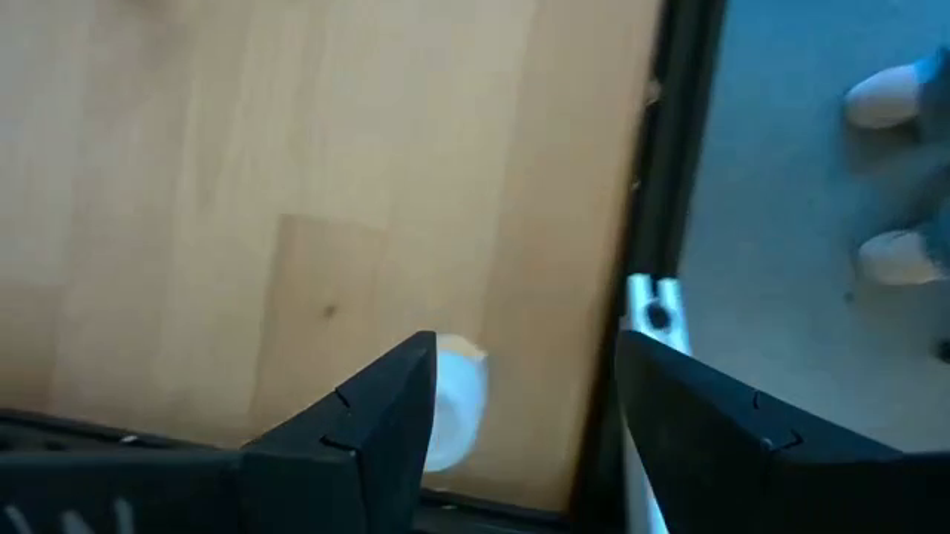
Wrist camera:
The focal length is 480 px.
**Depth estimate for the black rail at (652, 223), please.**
7.8 inches.

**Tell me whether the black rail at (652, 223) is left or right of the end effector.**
Right.

